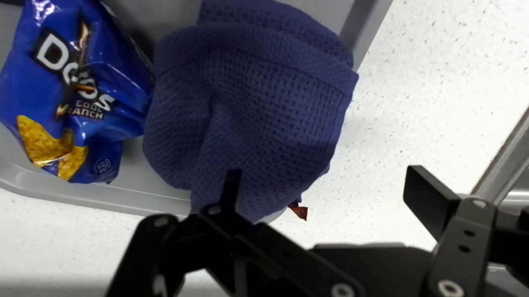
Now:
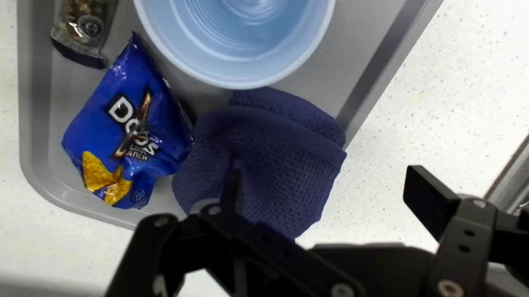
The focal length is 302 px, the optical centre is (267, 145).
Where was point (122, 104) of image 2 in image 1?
[52, 44]
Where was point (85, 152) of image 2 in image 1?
[19, 117]
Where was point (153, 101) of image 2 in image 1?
[92, 33]
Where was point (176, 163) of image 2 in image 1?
[141, 118]
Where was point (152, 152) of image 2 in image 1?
[107, 108]
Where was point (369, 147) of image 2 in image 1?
[381, 75]
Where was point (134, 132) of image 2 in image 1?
[73, 78]
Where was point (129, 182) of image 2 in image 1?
[82, 148]
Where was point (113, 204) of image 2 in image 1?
[69, 179]
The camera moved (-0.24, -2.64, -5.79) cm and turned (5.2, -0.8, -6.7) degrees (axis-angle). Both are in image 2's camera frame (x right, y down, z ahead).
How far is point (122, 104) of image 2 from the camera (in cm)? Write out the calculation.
Match in image 1: (52, 44)
Lens distortion: small
Corrected for the turn = (52, 44) rotated by (-5.2, 0.8, 6.7) degrees = (75, 51)
Shift in y = 51 - 104 = -53 px
Pixels from centre = 51 - 145 = -94 px
Depth = (focal length * move down - pixels from centre * move ahead) / shift = (302 * (-2.64) - (-94) * (-5.79)) / (-53) = (-797.28 - 544.26) / (-53) = -1341.54 / (-53) = 25.3 cm
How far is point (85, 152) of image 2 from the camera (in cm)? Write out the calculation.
Match in image 1: (19, 117)
Lens distortion: small
Corrected for the turn = (19, 117) rotated by (-5.2, 0.8, 6.7) degrees = (31, 117)
Shift in x = 31 - 85 = -54 px
Pixels from centre = 31 - 267 = -236 px
Depth = (focal length * move right - pixels from centre * move ahead) / shift = (302 * (-0.24) - (-236) * (-5.79)) / (-54) = (-72.48 - 1366.44) / (-54) = -1438.92 / (-54) = 26.6 cm
